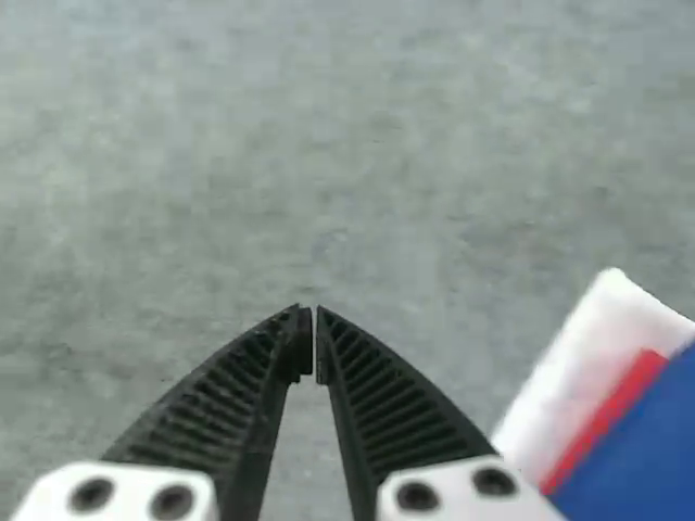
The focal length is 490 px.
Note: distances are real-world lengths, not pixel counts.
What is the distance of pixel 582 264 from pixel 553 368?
0.05 metres

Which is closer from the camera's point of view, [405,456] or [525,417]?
[405,456]

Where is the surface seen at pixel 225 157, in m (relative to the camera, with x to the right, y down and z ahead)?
(-0.049, -0.041, 0.209)

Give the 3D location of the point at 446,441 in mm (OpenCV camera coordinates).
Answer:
(19, 33, 88)

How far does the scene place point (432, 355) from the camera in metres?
0.22

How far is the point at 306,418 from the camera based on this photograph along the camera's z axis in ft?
0.71

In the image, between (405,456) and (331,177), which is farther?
(331,177)

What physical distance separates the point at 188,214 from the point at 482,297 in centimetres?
13.2

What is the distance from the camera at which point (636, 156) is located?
21.4cm

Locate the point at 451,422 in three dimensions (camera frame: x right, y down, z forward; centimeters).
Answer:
(2.0, 3.1, 9.2)

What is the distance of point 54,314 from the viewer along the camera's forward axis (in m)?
0.21

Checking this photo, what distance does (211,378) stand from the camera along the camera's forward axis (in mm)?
103

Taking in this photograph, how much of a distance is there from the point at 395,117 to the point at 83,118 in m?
0.13

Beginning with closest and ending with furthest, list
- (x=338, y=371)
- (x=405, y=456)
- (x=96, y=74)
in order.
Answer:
1. (x=405, y=456)
2. (x=338, y=371)
3. (x=96, y=74)

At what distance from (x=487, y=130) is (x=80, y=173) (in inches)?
6.77

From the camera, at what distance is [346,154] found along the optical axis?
0.690 feet

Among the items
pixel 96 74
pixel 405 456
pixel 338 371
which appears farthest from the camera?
pixel 96 74

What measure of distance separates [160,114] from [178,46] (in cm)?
2.9

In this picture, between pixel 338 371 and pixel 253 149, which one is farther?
pixel 253 149

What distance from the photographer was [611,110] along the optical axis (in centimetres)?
21.2

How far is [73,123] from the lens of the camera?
206 millimetres

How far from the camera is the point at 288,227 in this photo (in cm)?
21.1

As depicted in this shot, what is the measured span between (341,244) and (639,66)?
14.8cm
